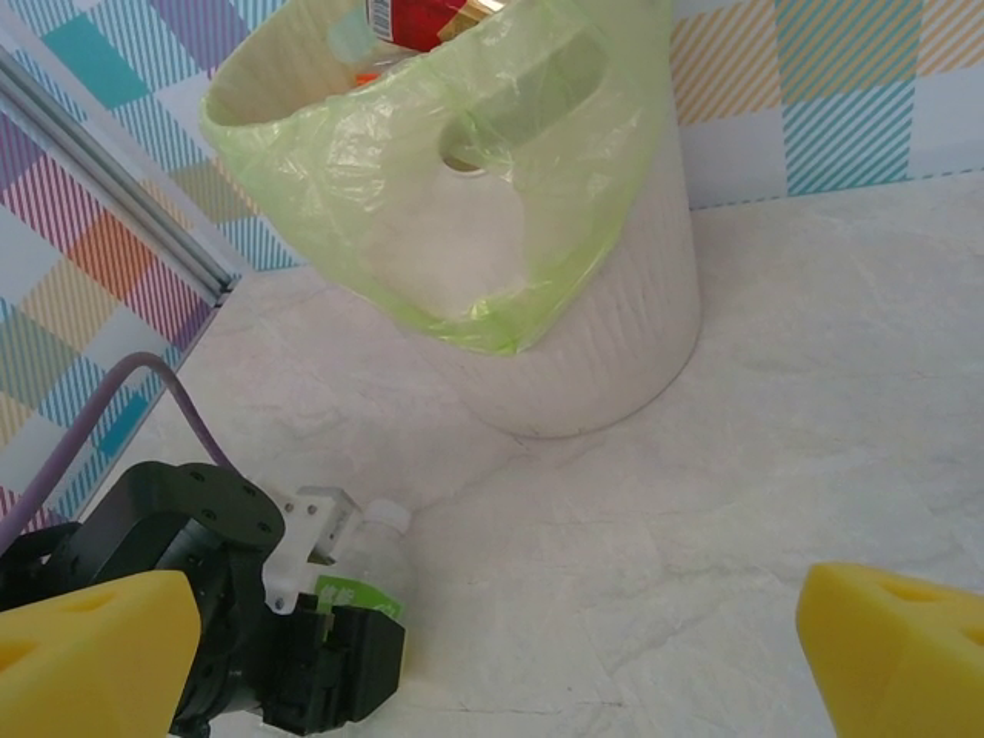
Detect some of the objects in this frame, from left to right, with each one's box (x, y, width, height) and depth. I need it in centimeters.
green plastic bag: [201, 0, 471, 355], 27.5 cm
white trash bin: [407, 109, 294, 329], 38.8 cm

